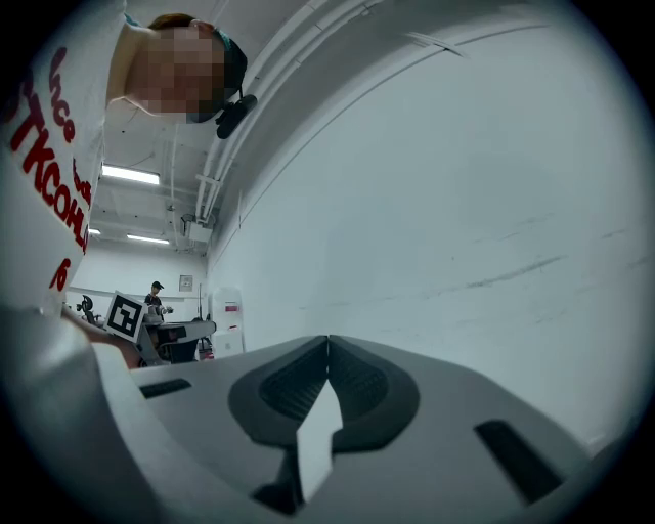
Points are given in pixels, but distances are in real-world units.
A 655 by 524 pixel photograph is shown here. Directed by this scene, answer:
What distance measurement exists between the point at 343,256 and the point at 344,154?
49.1 cm

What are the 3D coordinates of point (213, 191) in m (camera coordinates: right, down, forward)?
(-1.591, -0.961, 1.739)

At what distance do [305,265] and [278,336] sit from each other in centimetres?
50.5

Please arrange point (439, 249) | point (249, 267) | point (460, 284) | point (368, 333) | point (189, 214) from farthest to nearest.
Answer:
1. point (189, 214)
2. point (249, 267)
3. point (368, 333)
4. point (439, 249)
5. point (460, 284)

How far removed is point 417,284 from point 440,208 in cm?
23.0

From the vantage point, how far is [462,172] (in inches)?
12.84

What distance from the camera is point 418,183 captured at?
420 millimetres

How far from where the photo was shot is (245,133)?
1085 mm

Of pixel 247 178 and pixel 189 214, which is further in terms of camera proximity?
pixel 189 214

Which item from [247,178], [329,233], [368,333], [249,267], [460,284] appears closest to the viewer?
[460,284]

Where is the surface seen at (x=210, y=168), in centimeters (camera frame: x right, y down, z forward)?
(-138.8, -109.3, 138.8)

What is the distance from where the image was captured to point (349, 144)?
2.059 feet

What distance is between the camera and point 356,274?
556 millimetres

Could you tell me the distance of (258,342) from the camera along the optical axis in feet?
3.61

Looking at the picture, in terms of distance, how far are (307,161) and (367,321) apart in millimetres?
933

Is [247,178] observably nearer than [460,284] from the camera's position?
No

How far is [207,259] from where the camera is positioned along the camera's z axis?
13.976 feet

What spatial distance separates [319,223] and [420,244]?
1.477 ft

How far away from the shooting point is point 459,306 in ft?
1.06

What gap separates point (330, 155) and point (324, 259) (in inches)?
21.51

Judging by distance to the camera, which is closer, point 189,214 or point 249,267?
point 249,267

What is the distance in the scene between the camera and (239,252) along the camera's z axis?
158.3 cm

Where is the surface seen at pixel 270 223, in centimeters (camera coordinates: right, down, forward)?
(-42.9, -28.0, 108.5)
